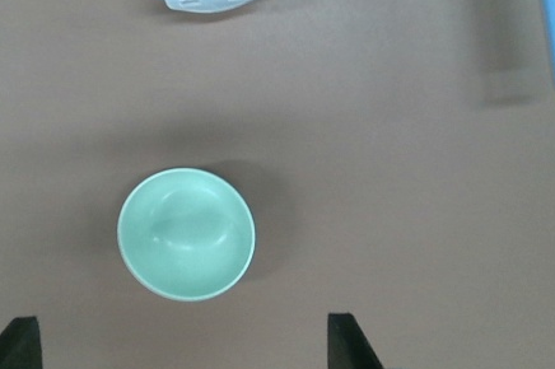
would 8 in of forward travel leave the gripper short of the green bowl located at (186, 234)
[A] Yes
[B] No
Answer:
A
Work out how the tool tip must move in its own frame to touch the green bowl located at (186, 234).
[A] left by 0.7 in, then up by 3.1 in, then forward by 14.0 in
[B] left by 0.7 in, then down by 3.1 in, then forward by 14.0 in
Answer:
B
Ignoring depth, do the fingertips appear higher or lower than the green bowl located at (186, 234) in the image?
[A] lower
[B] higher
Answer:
A
